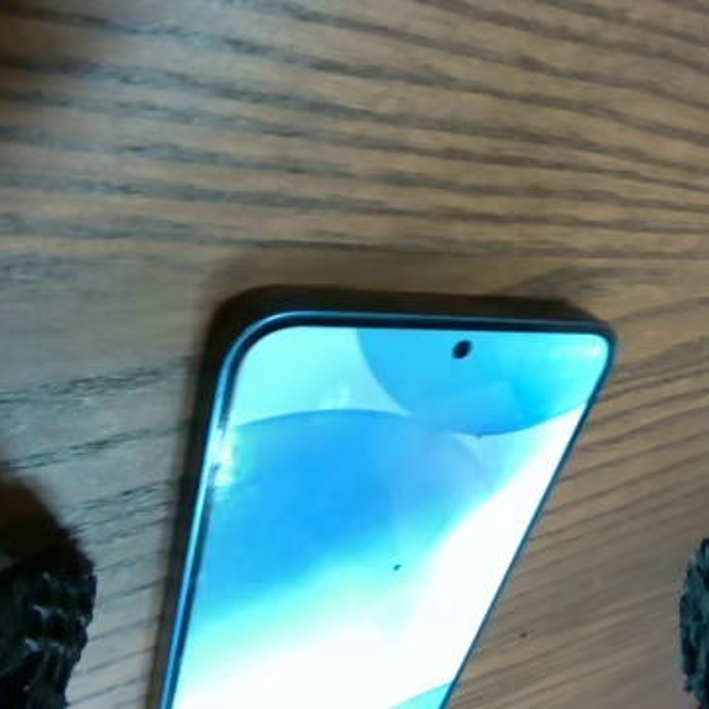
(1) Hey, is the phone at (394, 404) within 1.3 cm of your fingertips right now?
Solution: nope
